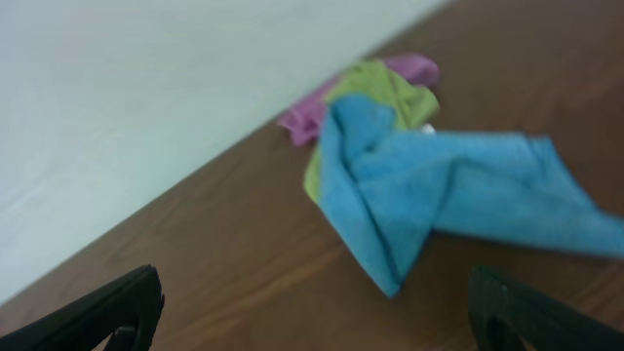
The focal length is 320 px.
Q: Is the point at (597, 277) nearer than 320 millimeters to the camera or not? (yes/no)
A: yes
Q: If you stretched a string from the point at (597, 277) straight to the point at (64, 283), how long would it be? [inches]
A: 28.3
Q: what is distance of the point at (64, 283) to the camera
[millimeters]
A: 552
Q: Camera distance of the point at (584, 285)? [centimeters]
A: 20.2
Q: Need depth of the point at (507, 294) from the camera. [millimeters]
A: 77
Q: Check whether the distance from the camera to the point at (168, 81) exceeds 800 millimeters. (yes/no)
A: no
